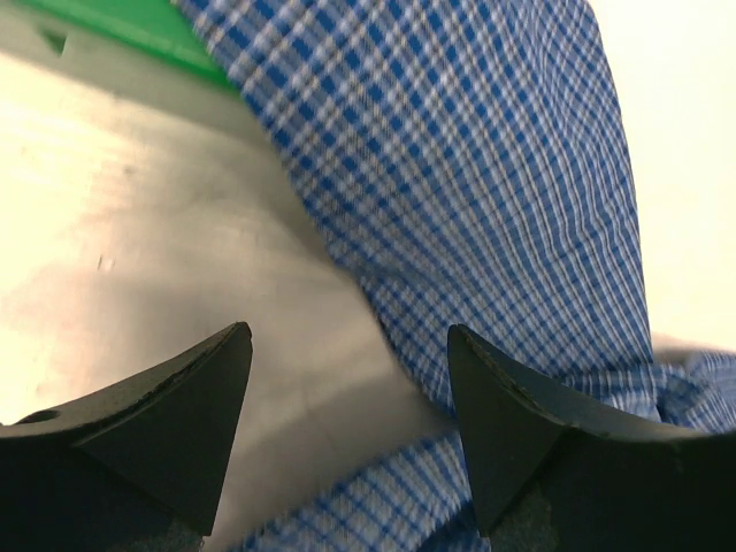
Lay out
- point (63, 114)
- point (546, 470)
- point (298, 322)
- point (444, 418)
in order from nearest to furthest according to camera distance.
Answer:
point (546, 470)
point (63, 114)
point (298, 322)
point (444, 418)

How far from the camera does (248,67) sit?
3.75 inches

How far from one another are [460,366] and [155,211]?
10.7 cm

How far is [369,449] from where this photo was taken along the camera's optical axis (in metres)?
0.186

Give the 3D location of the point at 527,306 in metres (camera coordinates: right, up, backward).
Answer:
(0.067, -0.010, -0.188)

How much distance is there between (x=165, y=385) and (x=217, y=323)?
6.6 centimetres

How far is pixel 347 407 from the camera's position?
7.07 inches

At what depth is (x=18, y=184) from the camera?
0.427 ft

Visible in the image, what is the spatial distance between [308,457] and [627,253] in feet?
0.518

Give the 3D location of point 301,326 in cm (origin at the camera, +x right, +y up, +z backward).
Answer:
(-2.4, -1.7, -16.8)

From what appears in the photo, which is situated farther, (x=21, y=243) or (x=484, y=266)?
(x=484, y=266)

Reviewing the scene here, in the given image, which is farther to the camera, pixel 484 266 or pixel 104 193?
pixel 484 266

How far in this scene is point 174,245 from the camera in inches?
5.82

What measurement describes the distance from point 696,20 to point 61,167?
0.288 meters

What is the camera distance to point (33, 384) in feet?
0.455

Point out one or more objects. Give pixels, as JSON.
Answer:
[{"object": "sleeve", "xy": [483, 185]}]

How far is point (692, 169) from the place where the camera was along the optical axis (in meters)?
0.235

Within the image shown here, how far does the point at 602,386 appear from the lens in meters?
0.191
